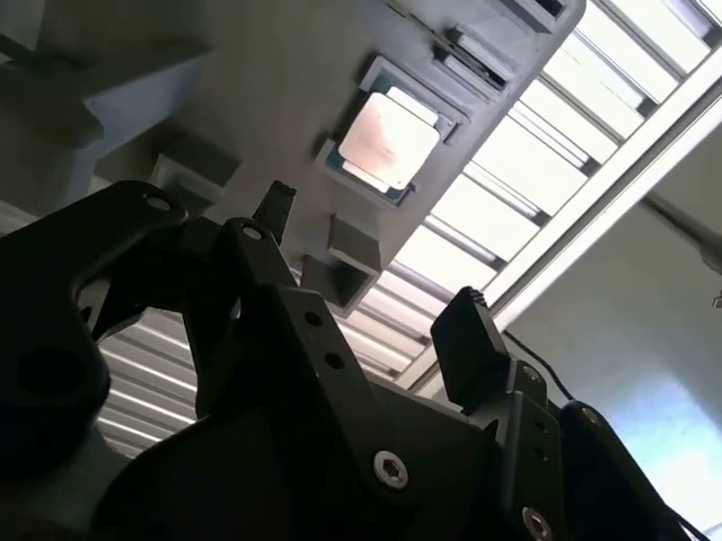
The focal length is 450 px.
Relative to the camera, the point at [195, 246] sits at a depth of 10 cm.
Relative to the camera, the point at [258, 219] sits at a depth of 12 cm.
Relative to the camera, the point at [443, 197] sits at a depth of 27 cm.
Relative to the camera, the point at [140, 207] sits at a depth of 9 cm.
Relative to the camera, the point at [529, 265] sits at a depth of 29 cm.
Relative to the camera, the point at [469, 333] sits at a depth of 14 cm.
